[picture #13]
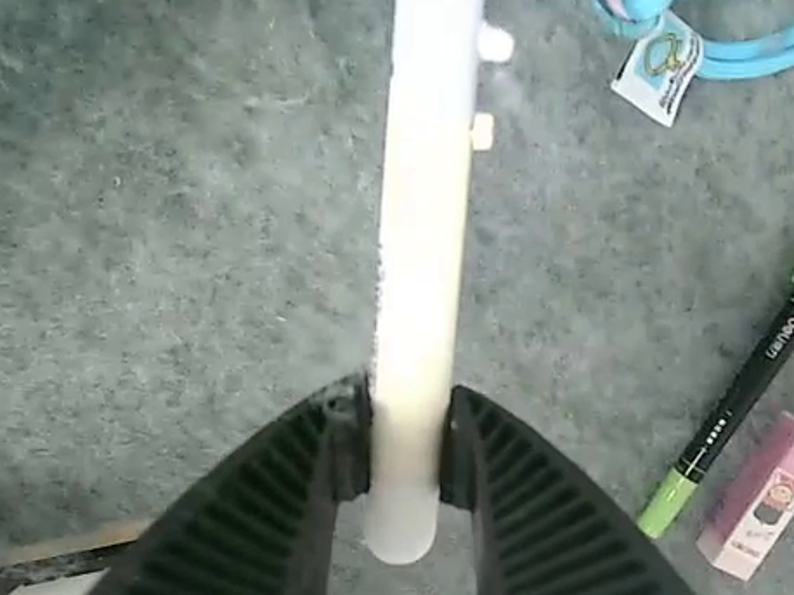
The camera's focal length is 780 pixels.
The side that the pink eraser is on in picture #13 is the right.
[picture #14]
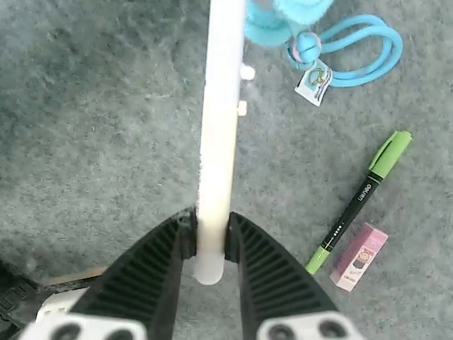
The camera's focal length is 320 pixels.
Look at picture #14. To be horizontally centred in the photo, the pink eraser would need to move left.
